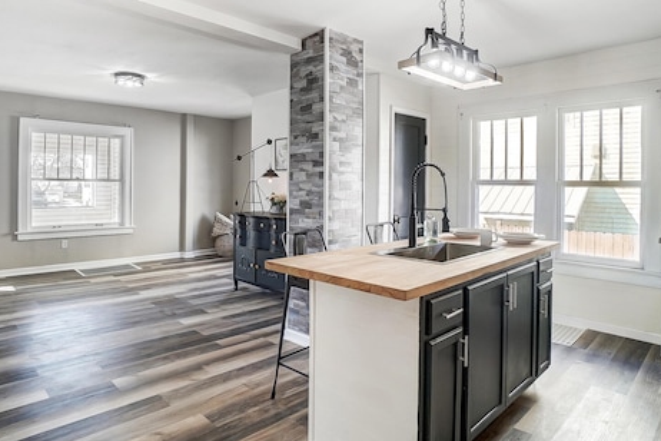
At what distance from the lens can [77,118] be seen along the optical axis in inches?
246

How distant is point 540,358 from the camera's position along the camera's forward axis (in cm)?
285

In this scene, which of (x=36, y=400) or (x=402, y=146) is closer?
(x=36, y=400)

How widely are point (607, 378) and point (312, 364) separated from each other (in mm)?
2224

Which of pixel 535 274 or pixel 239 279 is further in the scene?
pixel 239 279

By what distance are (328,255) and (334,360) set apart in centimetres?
55

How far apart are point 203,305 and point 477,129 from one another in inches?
142

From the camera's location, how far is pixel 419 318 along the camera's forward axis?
1.76 meters

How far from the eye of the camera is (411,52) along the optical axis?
4.05 metres

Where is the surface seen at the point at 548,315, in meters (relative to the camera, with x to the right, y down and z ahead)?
(1.42, 0.62, 2.94)

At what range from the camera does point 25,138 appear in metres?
5.81

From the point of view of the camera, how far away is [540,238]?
292 centimetres

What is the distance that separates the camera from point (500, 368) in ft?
7.77

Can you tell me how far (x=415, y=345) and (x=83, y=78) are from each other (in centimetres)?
502

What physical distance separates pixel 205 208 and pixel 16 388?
17.0ft

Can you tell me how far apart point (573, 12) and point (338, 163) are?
2.03m

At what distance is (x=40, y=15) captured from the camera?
10.1 feet

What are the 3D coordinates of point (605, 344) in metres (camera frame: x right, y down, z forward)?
(2.30, 1.03, 3.80)

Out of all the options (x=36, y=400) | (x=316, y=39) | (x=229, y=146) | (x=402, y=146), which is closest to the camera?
(x=36, y=400)

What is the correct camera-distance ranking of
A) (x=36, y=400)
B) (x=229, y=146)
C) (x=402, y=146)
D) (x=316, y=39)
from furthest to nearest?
1. (x=229, y=146)
2. (x=402, y=146)
3. (x=316, y=39)
4. (x=36, y=400)

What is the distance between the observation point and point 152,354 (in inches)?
132

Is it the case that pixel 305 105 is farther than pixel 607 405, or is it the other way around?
pixel 305 105

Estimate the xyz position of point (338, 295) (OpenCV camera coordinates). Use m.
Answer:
(0.03, 0.35, 2.05)
